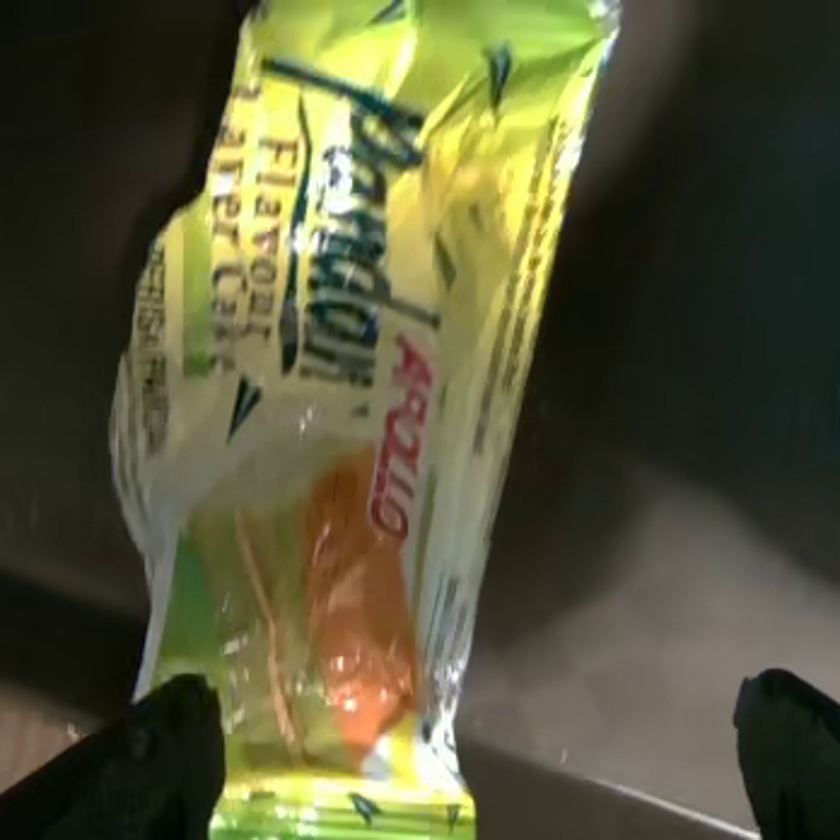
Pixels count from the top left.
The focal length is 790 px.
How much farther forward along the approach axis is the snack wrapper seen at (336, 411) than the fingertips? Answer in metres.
0.023
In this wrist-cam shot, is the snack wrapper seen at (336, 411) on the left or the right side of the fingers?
left
